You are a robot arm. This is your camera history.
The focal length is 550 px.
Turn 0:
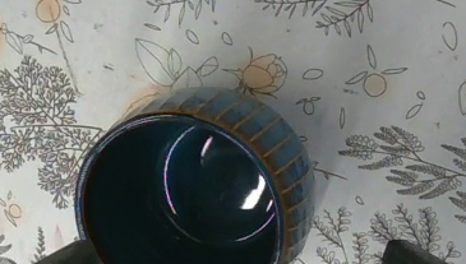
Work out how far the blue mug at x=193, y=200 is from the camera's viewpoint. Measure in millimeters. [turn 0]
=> 248
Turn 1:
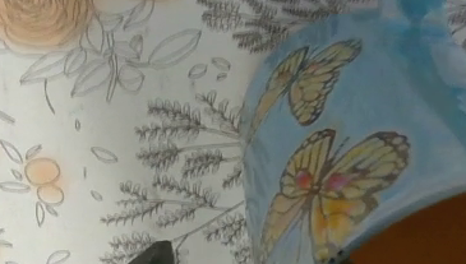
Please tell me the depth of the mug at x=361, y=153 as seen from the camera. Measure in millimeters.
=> 118
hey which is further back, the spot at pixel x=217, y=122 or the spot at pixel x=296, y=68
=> spot at pixel x=217, y=122
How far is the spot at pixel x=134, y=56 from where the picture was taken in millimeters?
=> 195
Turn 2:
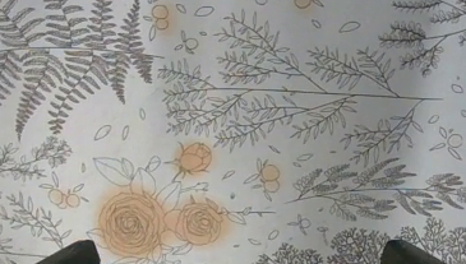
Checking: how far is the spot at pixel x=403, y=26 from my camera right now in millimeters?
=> 306
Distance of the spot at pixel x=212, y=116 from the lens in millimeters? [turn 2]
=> 319
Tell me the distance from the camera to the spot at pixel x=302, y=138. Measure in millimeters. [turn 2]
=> 318
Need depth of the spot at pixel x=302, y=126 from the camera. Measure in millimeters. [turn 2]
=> 317
